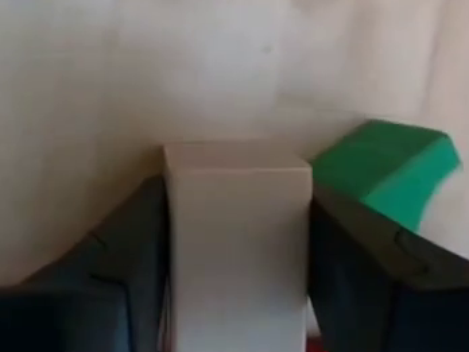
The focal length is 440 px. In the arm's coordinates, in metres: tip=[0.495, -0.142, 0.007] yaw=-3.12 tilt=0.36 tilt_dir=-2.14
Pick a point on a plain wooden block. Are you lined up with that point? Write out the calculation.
Plain wooden block: at (239, 181)
Spot straight below the gripper: (227, 194)
Gap right in the image ~ -0.005 m (as if seen from straight overhead; perspective puts the point's pixel right of the landing spot)
Gap up in the image ~ 0.008 m
Image right, in the arm's axes = (cos(yaw), sin(yaw)) = (cos(-3.12), sin(-3.12)) = (-1.000, -0.022)
Image up, in the arm's axes = (-sin(yaw), cos(yaw)) = (0.022, -1.000)
Move = gap right * image right + gap up * image up = -0.005 * (-1.000, -0.022) + 0.008 * (0.022, -1.000) = (0.005, -0.008) m
Target = tip + move = (0.495, -0.142) + (0.005, -0.008) = (0.500, -0.150) m
Length of the move = sqrt(0.005**2 + (-0.008)**2) = 0.009 m
Lined up (within 0.02 m)? 0.009 < 0.02, so yes
